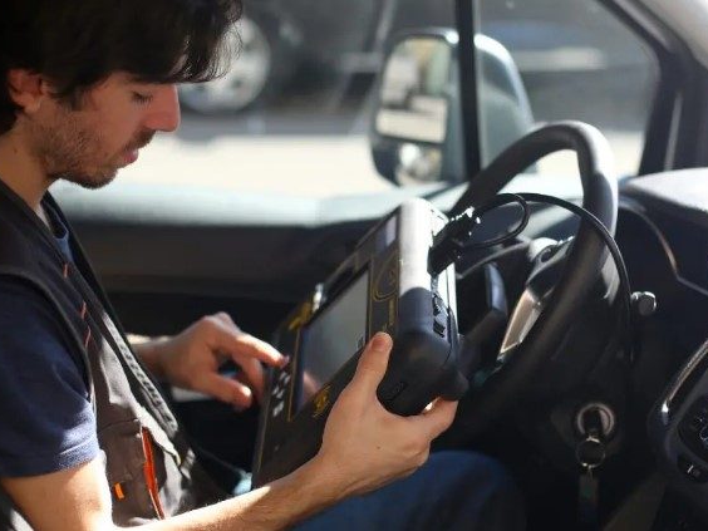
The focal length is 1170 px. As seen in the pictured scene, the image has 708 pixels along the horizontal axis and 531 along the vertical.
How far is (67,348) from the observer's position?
1.27m

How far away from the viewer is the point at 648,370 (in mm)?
1515

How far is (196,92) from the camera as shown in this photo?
6060 millimetres

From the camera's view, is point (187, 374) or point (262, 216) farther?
point (262, 216)

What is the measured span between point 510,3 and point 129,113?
1.56 m

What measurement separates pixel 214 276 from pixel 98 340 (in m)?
0.95

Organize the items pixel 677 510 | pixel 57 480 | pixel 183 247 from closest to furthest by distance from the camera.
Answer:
pixel 57 480, pixel 677 510, pixel 183 247

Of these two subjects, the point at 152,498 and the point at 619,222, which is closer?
the point at 152,498

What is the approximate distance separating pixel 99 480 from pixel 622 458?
2.25 ft

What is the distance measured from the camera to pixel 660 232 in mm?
1669

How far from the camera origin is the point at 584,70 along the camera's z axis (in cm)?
442

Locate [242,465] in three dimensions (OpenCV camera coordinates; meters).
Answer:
(-0.18, 0.32, 1.89)

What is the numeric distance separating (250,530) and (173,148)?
4502 millimetres

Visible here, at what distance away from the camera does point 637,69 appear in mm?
3705

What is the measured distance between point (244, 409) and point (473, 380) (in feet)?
1.64

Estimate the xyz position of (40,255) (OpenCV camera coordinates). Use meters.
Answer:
(-0.35, -0.01, 1.31)

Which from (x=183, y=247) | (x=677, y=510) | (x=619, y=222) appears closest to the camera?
(x=677, y=510)

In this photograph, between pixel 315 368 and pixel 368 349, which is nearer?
pixel 368 349

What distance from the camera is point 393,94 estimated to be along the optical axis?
102 inches

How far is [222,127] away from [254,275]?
381 cm

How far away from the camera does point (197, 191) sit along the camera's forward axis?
2.45 m

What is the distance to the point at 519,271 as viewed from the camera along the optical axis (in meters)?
1.65

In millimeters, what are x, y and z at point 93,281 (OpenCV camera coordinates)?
(-347, 22, 1558)
